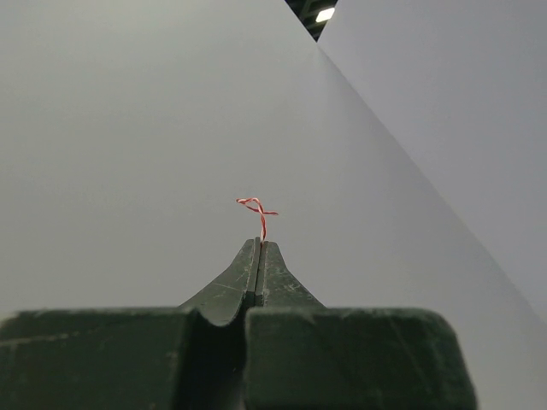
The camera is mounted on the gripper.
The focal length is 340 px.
[request] From where this photo was taken, how far away is the surface at column 79, row 279?
[A] 0.796 m [B] 1.463 m [C] 0.236 m [D] 0.433 m
[reply] [D]
[request] depth from camera for the surface at column 461, row 196
[A] 0.979 m [B] 0.649 m
[reply] [B]
[request] How far does the surface at column 15, row 143 lie from the point of view of this shot?
[A] 0.211 m [B] 0.454 m
[reply] [B]
[request] I need the actual distance from the surface at column 79, row 279 to the surface at column 461, row 196, not the on-screen one.
[A] 0.666 m [B] 0.472 m
[reply] [A]
[request] Which is closer: the surface at column 201, row 260, the surface at column 385, row 275?
[A] the surface at column 201, row 260 [B] the surface at column 385, row 275
[reply] [A]
[request] Where along the depth axis is the surface at column 165, row 99, counting from the camera?
[A] 0.063 m [B] 0.130 m [C] 0.267 m [D] 0.550 m
[reply] [D]
[request] How far is the surface at column 499, row 367 from me, looking through this camera?
[A] 0.597 m [B] 1.075 m
[reply] [A]
